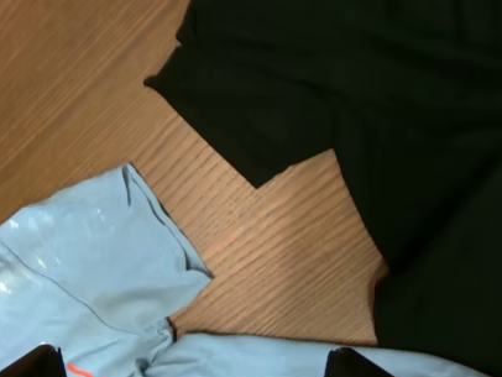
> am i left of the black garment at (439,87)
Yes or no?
yes
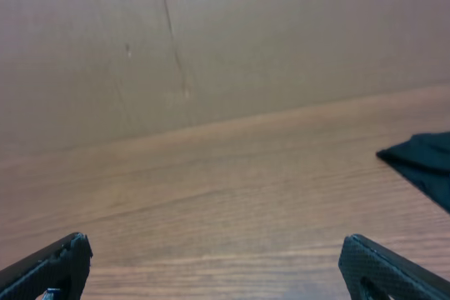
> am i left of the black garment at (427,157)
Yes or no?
yes
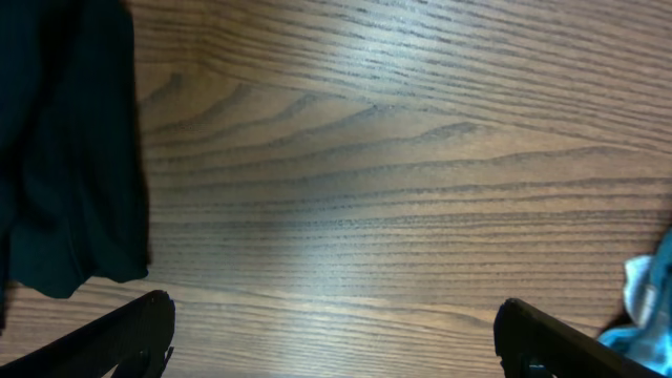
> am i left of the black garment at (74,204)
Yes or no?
no
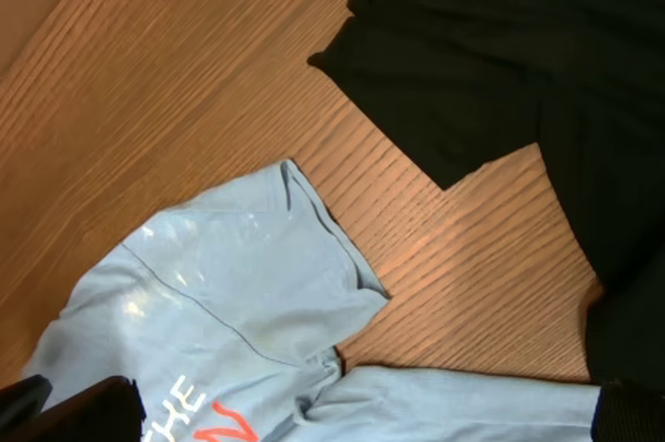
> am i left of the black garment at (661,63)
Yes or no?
yes
